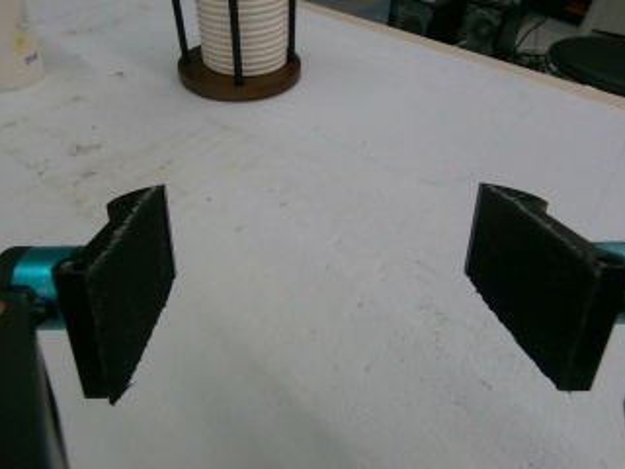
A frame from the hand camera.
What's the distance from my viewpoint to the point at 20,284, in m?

0.077 m.

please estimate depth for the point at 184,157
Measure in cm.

28.0 cm.

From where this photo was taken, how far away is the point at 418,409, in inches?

6.7 in.

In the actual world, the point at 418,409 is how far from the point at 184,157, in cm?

20.8 cm.

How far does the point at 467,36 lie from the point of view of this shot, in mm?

1645 mm.

